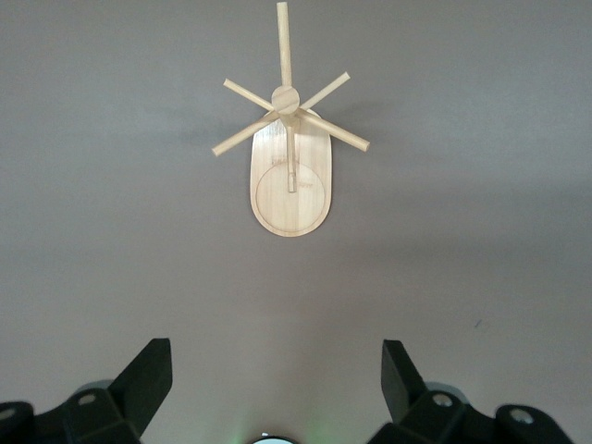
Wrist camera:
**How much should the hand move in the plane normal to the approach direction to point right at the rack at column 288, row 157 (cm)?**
left 0.8cm, up 13.5cm

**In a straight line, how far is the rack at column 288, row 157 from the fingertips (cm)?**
about 44.6cm

